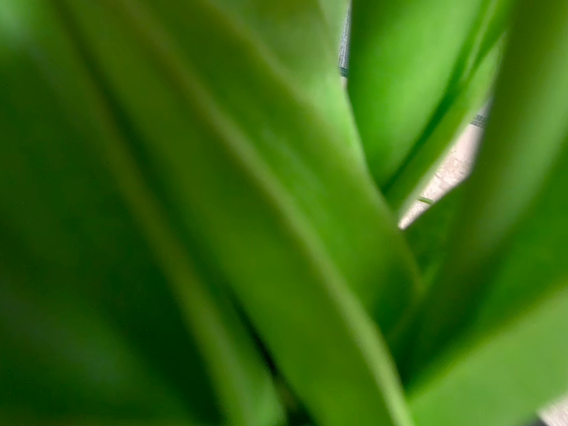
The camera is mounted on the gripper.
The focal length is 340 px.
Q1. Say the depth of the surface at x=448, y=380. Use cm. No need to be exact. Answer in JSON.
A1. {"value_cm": 6}

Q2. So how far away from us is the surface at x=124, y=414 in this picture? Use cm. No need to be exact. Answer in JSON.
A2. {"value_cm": 7}

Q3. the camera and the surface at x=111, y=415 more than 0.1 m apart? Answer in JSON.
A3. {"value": false}

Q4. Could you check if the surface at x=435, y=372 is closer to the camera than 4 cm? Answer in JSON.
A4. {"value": false}

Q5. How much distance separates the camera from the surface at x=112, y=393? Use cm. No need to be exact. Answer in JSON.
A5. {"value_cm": 7}

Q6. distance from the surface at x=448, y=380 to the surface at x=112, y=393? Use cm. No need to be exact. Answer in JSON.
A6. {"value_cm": 6}

